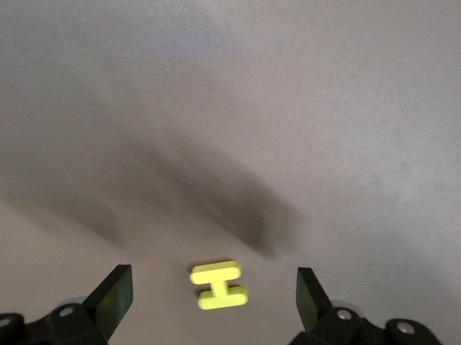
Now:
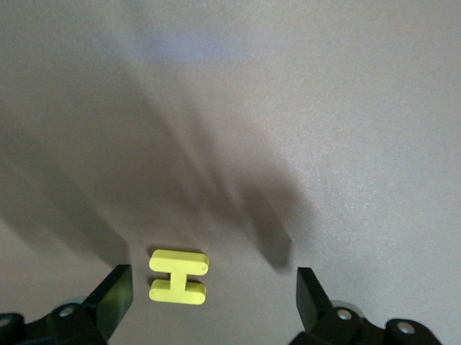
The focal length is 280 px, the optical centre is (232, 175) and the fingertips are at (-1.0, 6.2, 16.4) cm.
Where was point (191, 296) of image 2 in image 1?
[235, 298]
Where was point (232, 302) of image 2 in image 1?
[272, 297]
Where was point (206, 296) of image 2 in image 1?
[248, 296]
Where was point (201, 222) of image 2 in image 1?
[221, 231]
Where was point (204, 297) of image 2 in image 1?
[247, 297]
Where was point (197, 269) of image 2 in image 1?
[231, 274]
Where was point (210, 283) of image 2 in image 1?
[248, 284]
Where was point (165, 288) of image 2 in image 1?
[211, 297]
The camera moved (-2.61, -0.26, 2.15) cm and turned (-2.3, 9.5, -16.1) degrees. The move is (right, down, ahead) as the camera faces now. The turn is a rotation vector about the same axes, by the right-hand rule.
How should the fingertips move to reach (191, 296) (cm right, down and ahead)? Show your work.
Same point in image 1: (235, 298)
Lens distortion: small
Without the rotation = (235, 298) rotated by (2.3, -9.5, 16.1) degrees = (156, 277)
Disparity in x = 156 − 191 = -35 px
Pixels from centre = 156 − 232 = -76 px
Depth = (focal length × move right − pixels from centre × move ahead) / disparity = (280 × (-2.61) − (-76) × 2.15) / (-35) = (-730.8 − (-163.4)) / (-35) = -567.4 / (-35) = 16.2 cm
Right of the camera = (x − centre x) × depth / focal length = (191 − 232) × 16.2 / 280 = -2.4 cm
Down from the camera = (y − centre y) × depth / focal length = (296 − 175) × 16.2 / 280 = 7.0 cm
Offset = (right, down, depth) − fingertips = (-2.4, 7.0, 16.2) − (-1.0, 6.2, 16.4) = (-1.4, 0.8, -0.2) cm
Is that point where the fingertips would close? yes
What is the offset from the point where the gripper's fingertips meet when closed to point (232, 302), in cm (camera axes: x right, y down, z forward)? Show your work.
Same point in image 1: (272, 297)
Lens distortion: small
Without the rotation = (272, 297) rotated by (2.3, -9.5, 16.1) degrees = (192, 284)
Disparity in x = 192 − 232 = -40 px
Pixels from centre = 192 − 232 = -40 px
Depth = (focal length × move right − pixels from centre × move ahead) / disparity = (280 × (-2.61) − (-40) × 2.15) / (-40) = (-730.8 − (-86)) / (-40) = -644.8 / (-40) = 16.1 cm
Right of the camera = (x − centre x) × depth / focal length = (232 − 232) × 16.1 / 280 = 0.0 cm
Down from the camera = (y − centre y) × depth / focal length = (302 − 175) × 16.1 / 280 = 7.3 cm
Offset = (right, down, depth) − fingertips = (0.0, 7.3, 16.1) − (-1.0, 6.2, 16.4) = (1.0, 1.1, -0.3) cm
Is that point where the fingertips would close? maybe
